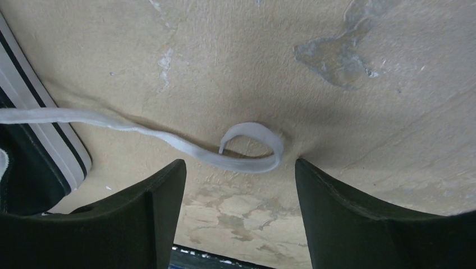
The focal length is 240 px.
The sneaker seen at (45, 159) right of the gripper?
No.
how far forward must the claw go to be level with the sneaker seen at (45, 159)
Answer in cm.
~1.0 centimetres.
